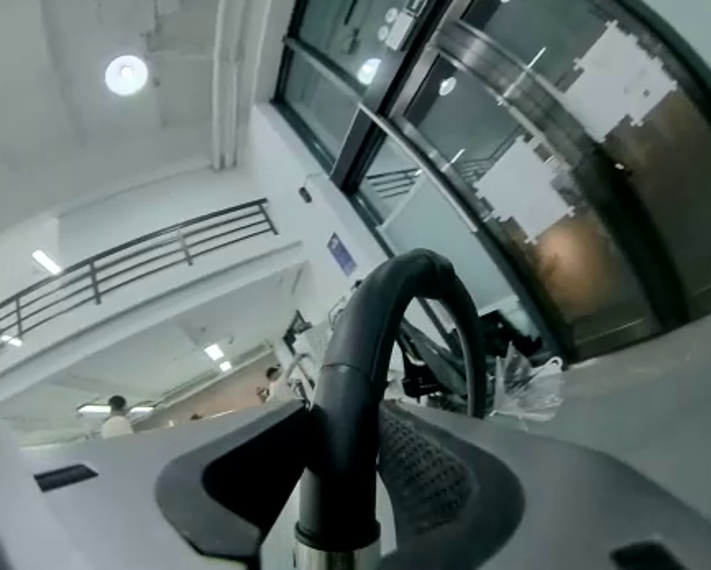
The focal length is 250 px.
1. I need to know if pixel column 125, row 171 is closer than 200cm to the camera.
nope
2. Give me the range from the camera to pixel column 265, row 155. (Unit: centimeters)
327.6
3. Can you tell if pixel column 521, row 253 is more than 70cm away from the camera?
yep
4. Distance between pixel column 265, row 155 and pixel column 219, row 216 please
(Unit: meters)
1.158
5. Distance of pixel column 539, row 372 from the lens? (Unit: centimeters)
165.1
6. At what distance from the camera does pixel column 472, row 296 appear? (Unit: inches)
84.4
